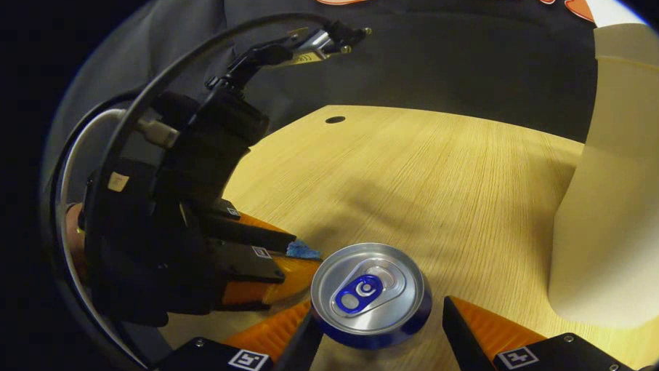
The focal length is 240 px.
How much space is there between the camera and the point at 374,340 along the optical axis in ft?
0.31

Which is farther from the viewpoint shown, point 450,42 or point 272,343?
point 450,42

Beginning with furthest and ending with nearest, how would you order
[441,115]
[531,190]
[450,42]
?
[441,115] > [450,42] > [531,190]

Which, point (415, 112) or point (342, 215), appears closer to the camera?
point (342, 215)

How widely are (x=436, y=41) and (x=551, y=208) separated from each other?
44.9 centimetres

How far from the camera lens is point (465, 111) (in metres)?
0.47

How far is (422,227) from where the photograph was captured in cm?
27.0

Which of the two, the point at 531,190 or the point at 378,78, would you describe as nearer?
the point at 531,190

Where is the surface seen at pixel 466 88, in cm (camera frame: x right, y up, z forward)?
(30.0, 26.8, 42.6)

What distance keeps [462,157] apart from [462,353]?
14.79 inches

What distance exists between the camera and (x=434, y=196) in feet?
1.02

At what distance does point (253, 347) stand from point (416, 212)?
270mm

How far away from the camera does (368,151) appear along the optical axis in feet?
1.47

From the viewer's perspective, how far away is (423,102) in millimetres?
526

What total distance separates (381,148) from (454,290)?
0.33 meters

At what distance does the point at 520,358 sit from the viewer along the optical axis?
4.0 centimetres

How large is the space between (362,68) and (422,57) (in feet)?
0.50

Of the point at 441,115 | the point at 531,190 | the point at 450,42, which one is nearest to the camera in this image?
the point at 531,190

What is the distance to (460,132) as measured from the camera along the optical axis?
430 mm

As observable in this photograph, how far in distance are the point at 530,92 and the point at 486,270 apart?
1.475 feet

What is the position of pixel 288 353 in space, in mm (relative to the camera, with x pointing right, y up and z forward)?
(-25, -87, 81)

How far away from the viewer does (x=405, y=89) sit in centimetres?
52.1

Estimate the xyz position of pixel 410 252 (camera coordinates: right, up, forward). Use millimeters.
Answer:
(91, -86, 242)
